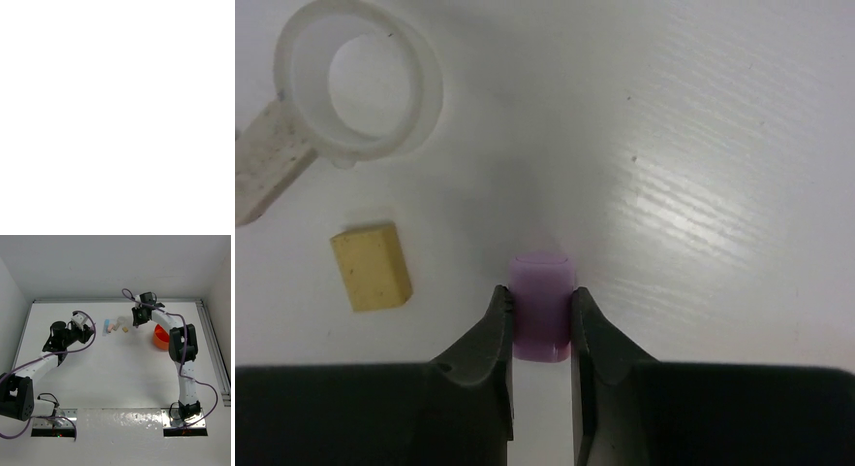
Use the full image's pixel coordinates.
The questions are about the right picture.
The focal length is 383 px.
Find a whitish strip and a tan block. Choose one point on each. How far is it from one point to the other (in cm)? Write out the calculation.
Whitish strip: pixel (269, 160), depth ≈ 13.8 cm
Tan block: pixel (372, 265), depth ≈ 14.6 cm
Difference across the image ≈ 5.2 cm
Depth difference = 14.6 − 13.8 = 0.8 cm
Straight-line distance = √(difference across the image² + depth difference²) = √(5.2² + 0.8²) = 5.3 cm
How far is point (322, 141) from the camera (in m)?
0.13
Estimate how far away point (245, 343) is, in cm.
17.2
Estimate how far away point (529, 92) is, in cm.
13.7
